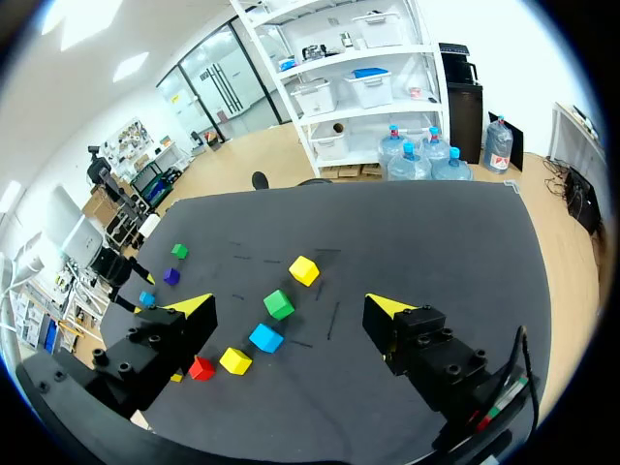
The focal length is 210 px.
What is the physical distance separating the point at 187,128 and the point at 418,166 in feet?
15.94

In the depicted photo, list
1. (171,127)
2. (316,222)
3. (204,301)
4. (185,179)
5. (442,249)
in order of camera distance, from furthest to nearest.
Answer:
1. (171,127)
2. (185,179)
3. (316,222)
4. (442,249)
5. (204,301)

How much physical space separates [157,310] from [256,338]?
21.5 cm

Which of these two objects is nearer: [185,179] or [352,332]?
[352,332]

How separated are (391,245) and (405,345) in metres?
0.27

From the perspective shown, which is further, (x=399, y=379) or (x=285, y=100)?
(x=285, y=100)

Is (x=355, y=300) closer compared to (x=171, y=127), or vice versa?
(x=355, y=300)

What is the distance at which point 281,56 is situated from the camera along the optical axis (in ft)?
7.42

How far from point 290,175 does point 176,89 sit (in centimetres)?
363.0

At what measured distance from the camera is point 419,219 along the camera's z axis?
310 mm

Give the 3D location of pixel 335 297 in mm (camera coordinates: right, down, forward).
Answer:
(58, 106, 282)

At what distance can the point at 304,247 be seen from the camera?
36.9cm

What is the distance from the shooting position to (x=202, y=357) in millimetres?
277

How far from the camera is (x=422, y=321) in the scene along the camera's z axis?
0.06 meters

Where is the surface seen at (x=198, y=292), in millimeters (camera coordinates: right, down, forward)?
(-212, 145, 389)

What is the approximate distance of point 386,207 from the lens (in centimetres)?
35.8

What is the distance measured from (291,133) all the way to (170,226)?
270.7 centimetres

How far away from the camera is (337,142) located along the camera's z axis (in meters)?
1.47

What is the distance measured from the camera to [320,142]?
1519mm

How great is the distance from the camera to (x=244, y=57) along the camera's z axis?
2433 millimetres

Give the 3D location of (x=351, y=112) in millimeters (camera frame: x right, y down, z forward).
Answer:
(377, -772, 1219)

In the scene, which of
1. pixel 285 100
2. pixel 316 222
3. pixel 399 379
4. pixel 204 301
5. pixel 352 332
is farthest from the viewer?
pixel 285 100

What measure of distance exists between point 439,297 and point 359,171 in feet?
4.99
